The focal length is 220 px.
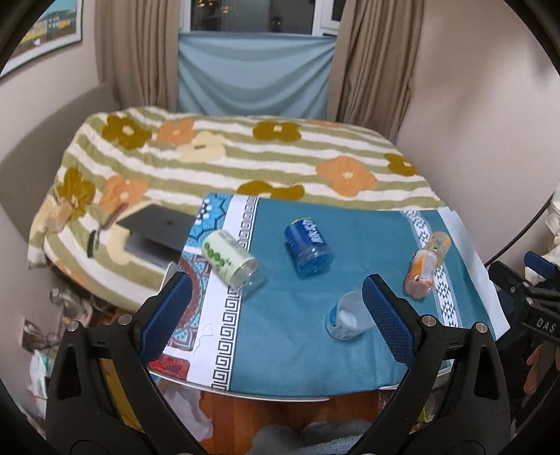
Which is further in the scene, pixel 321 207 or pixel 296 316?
pixel 321 207

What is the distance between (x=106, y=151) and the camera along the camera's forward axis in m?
0.784

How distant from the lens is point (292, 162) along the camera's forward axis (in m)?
0.952

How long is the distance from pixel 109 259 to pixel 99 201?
0.302m

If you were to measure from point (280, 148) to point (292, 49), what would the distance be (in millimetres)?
835

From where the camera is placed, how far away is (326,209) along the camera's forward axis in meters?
0.505

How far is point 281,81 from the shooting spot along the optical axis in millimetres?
1347

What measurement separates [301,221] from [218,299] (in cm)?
20.0

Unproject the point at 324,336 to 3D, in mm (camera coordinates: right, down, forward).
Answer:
(74, 196, 302)

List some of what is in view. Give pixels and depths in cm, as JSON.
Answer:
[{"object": "flower-patterned bed", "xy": [244, 157], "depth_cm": 95.3}, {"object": "dark laptop", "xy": [157, 230], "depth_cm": 55.8}, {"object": "blue label", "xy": [333, 316], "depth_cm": 28.9}, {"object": "small table", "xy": [280, 390], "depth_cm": 23.6}, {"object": "blue bottle", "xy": [308, 248], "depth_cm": 35.2}, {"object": "green-and-white bottle", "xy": [230, 261], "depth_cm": 32.3}]

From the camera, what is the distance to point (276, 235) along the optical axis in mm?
440

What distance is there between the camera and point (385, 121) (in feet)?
4.622

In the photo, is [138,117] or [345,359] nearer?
[345,359]

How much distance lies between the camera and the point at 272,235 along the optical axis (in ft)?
1.442

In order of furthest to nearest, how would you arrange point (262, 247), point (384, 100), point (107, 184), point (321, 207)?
1. point (384, 100)
2. point (107, 184)
3. point (321, 207)
4. point (262, 247)

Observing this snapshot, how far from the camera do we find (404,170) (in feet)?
3.219

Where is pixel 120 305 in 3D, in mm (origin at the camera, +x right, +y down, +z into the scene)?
(-534, 307, 537)

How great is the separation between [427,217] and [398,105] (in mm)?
1168
